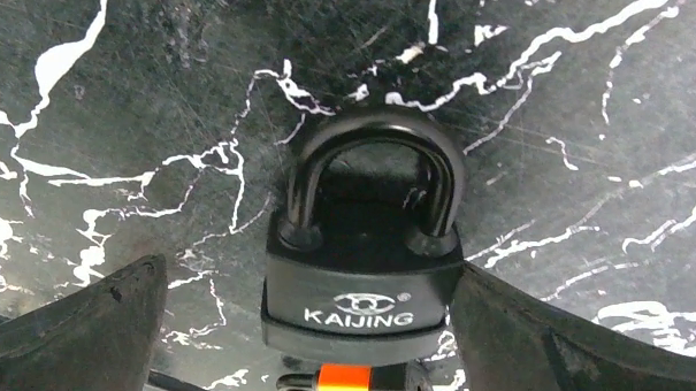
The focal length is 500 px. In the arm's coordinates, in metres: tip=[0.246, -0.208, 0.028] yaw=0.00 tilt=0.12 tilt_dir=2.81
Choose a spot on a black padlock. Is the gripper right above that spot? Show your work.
Black padlock: pixel (362, 255)
Where the gripper would land: (303, 270)
Offset right in the image ≈ 0.016 m
Offset up in the image ≈ 0.019 m
Image right, in the arm's axes = (cos(yaw), sin(yaw)) = (cos(0.00), sin(0.00)) = (1.000, 0.000)
Image up, in the arm's axes = (-sin(yaw), cos(yaw)) = (0.000, 1.000)
Move = offset right × image right + offset up × image up = 0.016 × (1.000, 0.000) + 0.019 × (0.000, 1.000) = (0.016, 0.019) m
New position = tip + move = (0.246, -0.208) + (0.016, 0.019) = (0.262, -0.189) m
Length of the move = √(0.016² + 0.019²) = 0.025 m
Lined up (within 0.02 m)? 0.025 ≥ 0.02, so no
